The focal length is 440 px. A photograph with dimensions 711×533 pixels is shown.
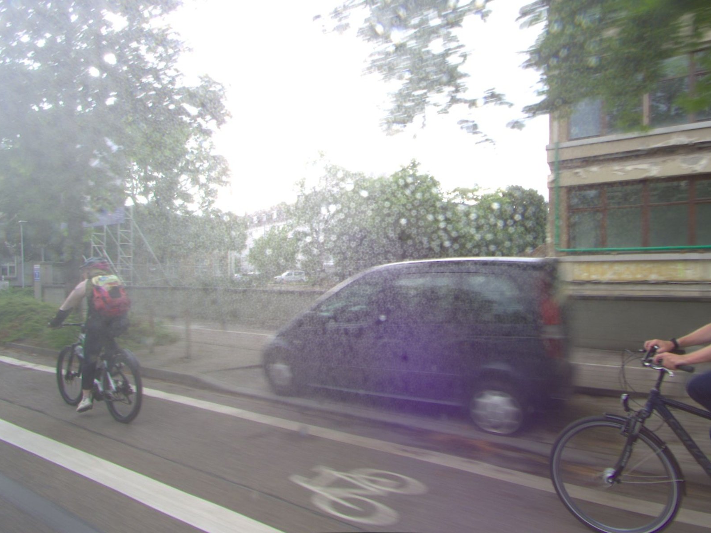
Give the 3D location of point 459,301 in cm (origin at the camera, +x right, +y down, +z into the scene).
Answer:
(111, 36, 461)

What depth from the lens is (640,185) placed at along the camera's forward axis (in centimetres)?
1577

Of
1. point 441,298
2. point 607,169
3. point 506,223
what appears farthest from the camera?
point 506,223

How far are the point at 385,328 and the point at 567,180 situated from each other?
14.4 m

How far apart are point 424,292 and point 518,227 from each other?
65.5 m

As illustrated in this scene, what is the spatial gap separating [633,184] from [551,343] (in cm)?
1452

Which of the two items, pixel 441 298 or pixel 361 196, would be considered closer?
pixel 441 298

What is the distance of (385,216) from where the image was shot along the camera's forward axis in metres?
37.4

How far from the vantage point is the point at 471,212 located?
6264 cm

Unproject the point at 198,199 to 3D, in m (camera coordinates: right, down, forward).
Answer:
(-13.28, -5.50, 37.56)

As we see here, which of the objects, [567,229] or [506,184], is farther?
[506,184]

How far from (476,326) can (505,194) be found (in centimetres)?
6531

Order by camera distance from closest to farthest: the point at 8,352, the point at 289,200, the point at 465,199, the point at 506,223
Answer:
the point at 8,352, the point at 289,200, the point at 465,199, the point at 506,223

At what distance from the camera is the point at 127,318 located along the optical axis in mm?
4585

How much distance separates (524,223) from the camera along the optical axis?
2789 inches

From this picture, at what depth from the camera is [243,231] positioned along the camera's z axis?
3735 centimetres

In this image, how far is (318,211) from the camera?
43533 mm

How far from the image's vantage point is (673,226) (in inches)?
774

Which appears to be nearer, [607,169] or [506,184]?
[607,169]

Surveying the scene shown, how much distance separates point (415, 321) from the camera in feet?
16.0

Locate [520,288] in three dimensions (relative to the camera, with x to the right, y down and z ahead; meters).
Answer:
(1.68, 0.22, 4.38)

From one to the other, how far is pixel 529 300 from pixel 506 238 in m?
64.9

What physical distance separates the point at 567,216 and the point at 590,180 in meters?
1.47
